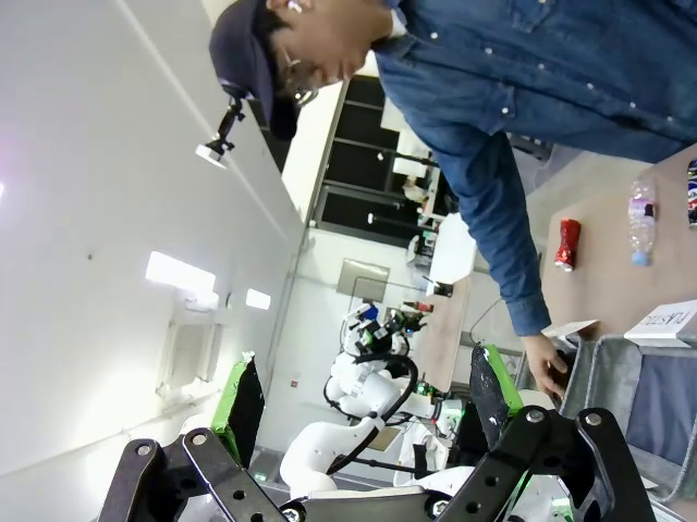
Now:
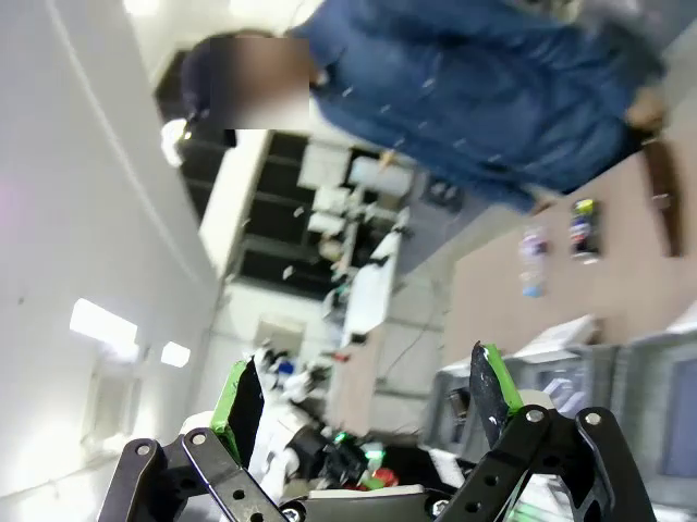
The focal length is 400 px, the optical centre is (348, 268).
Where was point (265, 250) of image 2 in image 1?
[347, 195]
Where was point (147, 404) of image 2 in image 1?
[228, 348]
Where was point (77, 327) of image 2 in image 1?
[154, 277]
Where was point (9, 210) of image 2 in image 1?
[72, 168]
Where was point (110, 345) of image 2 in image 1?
[190, 292]
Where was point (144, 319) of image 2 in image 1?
[223, 268]
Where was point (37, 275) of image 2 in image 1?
[108, 230]
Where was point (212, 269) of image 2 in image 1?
[296, 212]
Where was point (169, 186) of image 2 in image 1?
[246, 136]
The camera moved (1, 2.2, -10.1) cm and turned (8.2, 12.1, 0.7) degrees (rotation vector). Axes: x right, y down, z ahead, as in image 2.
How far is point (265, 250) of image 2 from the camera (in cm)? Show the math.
In image 1: (347, 195)
Lens distortion: small
With the camera's turn undone = (347, 195) rotated by (-8.2, -12.1, -0.7) degrees = (261, 253)
Shift in x = 261 - 265 = -4 px, too small to triangulate
Depth by eye ≈ 607.3 cm
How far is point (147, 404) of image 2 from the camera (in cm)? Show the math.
In image 1: (228, 348)
Lens distortion: too large to triangulate
Depth by eye ≈ 329.2 cm
